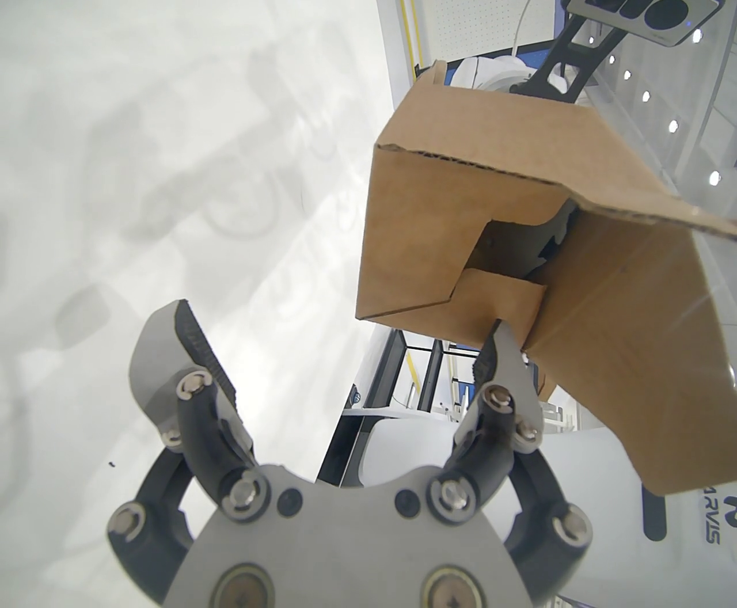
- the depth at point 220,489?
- Approx. 6.1cm
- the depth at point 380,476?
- Approx. 52.7cm
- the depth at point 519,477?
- Approx. 7.5cm
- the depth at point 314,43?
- Approx. 27.6cm
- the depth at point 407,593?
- Approx. 4.4cm
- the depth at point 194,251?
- Approx. 19.0cm
